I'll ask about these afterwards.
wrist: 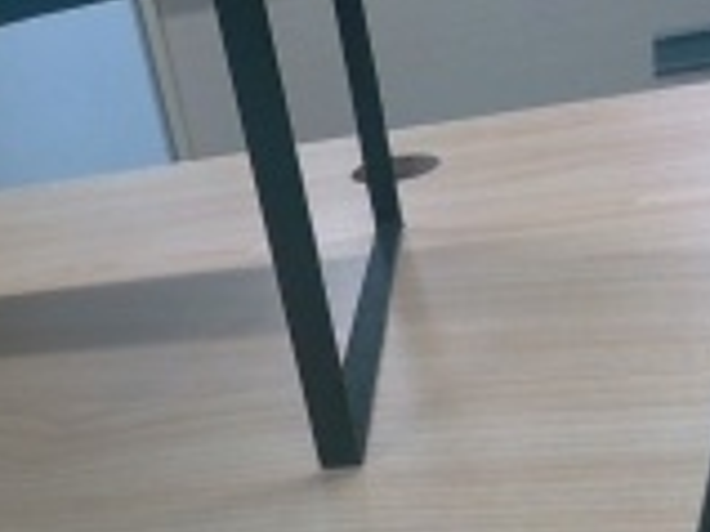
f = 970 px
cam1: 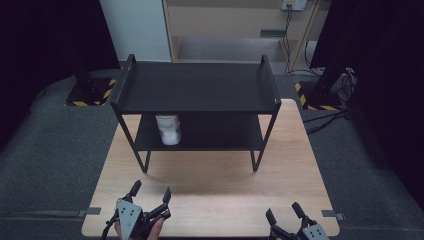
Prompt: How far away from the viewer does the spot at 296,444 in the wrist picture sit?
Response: Relative to the camera, the spot at 296,444 in the wrist picture sits at a depth of 264mm.

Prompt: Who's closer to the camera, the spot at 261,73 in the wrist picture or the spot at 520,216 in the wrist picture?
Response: Between the spot at 261,73 in the wrist picture and the spot at 520,216 in the wrist picture, the one closer to the camera is the spot at 261,73 in the wrist picture.

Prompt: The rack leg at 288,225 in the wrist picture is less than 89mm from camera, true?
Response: no

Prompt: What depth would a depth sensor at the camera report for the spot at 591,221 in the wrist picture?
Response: The estimated depth of the spot at 591,221 in the wrist picture from the camera is 389mm.

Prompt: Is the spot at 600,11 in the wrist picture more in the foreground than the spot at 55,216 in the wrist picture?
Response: no

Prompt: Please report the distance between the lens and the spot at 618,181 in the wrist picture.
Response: The depth at the spot at 618,181 in the wrist picture is 426mm.

